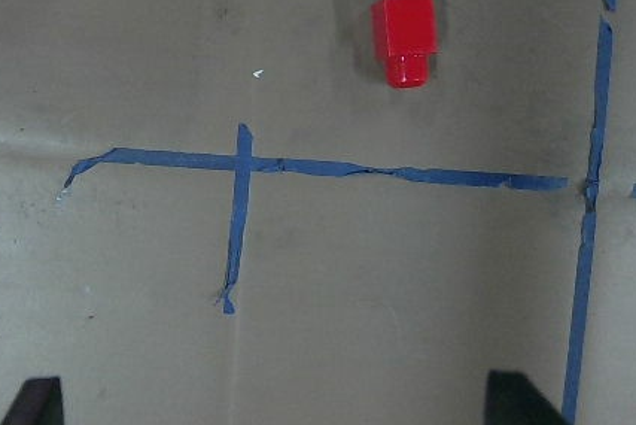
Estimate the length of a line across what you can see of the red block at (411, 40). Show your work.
Real size ≈ 3.8 cm
Endpoints: (375, 43), (437, 39)
Size in pixels = sqrt((437 - 375)^2 + (43 - 39)^2) = 62 px
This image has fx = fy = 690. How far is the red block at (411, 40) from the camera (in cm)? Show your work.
Distance = focal length * real size / size in pixels = 690 * 3.8 / 62 = 42.3 cm
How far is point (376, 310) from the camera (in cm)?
47.0
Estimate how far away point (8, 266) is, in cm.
46.0
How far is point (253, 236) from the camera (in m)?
0.464
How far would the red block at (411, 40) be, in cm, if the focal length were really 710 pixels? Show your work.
Distance = focal length * real size / size in pixels = 710 * 3.8 / 62 = 43.5 cm
